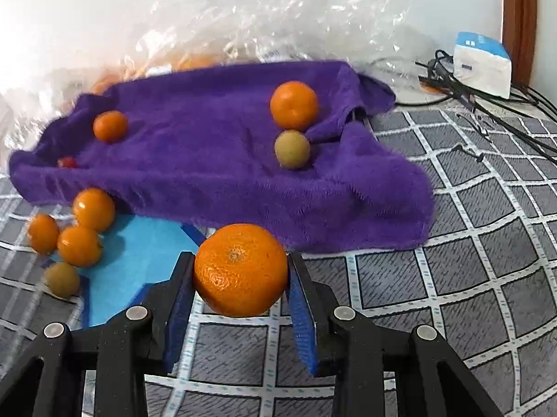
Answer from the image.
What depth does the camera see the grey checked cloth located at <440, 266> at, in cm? Maybe 12.5 centimetres.
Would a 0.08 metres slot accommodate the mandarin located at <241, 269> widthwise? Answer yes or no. yes
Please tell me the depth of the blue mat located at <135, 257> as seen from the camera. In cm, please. I'd estimate 18.0 centimetres.
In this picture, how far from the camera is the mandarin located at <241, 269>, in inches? About 3.9 inches.
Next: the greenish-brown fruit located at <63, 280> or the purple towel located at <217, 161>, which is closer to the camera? The greenish-brown fruit, it seems.
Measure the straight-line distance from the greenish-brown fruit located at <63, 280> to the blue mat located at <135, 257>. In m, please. ~0.055 metres
